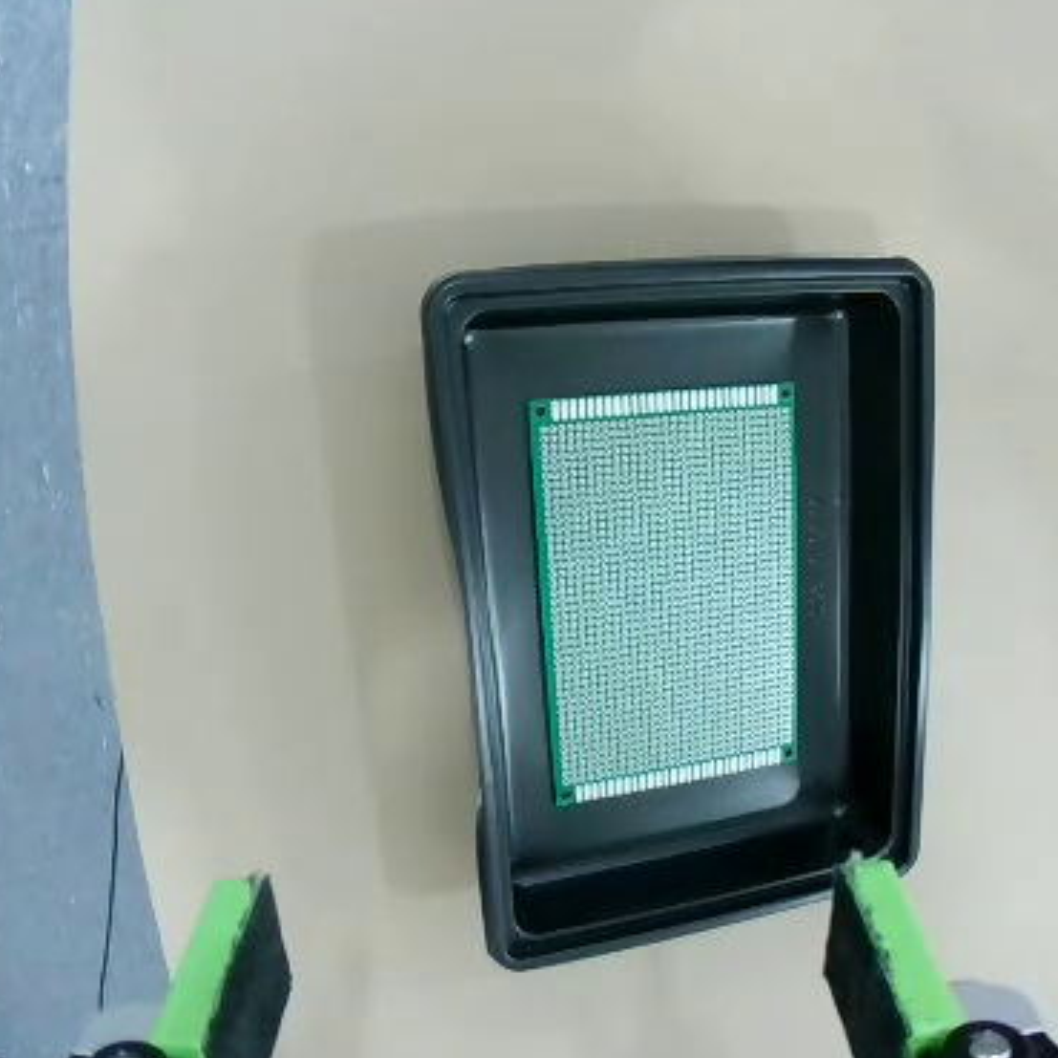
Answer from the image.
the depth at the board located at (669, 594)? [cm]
29.6 centimetres
